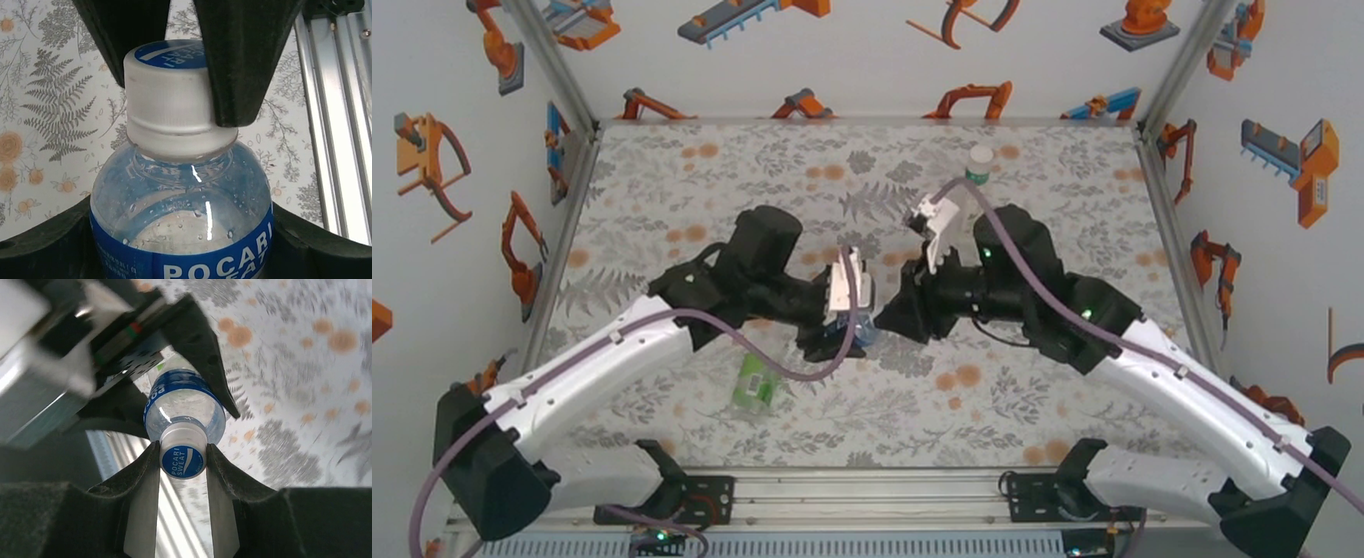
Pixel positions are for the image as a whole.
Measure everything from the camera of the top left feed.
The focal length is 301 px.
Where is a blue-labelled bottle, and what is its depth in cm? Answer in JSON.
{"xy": [182, 278], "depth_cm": 7.7}
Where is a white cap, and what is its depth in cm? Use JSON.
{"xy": [169, 94], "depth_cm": 6.9}
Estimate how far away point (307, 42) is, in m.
0.364
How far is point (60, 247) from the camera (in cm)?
7.5
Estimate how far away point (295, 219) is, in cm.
9.8
